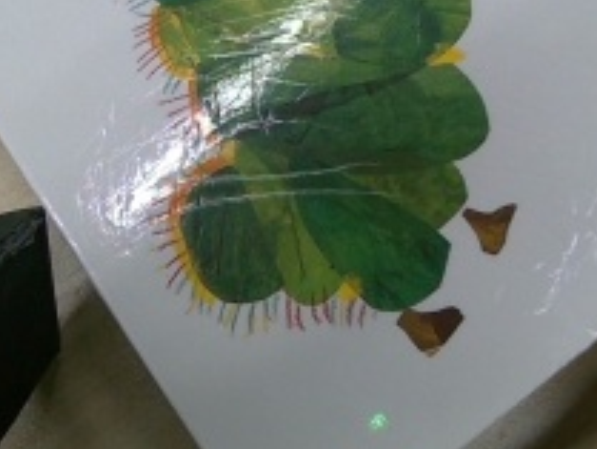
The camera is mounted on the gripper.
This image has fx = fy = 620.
Work out how far the spot at pixel column 32, row 378 is from the camera's viewpoint. Roughly is fine. 8 cm.
So how far away from us is the spot at pixel column 92, row 35 in this picture? Roughly is fine. 8 cm.
Give me the range from the camera to the spot at pixel column 455, row 170. Roughly is fine. 7 cm.
How far apart are the spot at pixel column 398, row 135 and the spot at pixel column 169, row 213 in real space, point to point? Roughly is fine. 3 cm.
The spot at pixel column 398, row 135 is how far from the camera? Roughly is fine. 8 cm.
how far the spot at pixel column 321, row 310 from the spot at pixel column 92, row 35
Roughly is fine. 5 cm.
Could you tell me how far apart the spot at pixel column 32, row 378 and the spot at pixel column 155, row 418 really are? Roughly is fine. 2 cm.
